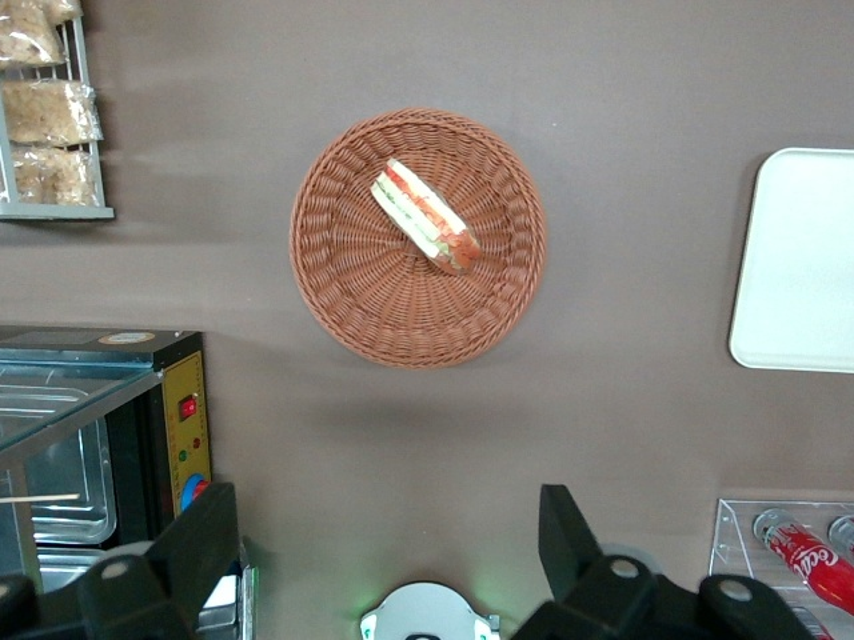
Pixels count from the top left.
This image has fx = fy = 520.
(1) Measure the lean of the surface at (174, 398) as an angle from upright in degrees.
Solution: 0
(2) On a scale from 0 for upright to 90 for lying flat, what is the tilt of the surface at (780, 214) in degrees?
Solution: 90
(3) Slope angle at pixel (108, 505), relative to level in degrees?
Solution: 22
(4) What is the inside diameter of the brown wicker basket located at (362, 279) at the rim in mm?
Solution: 275
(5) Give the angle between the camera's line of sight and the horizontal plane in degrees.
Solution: 78
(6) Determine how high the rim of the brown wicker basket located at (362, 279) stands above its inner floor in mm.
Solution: 44
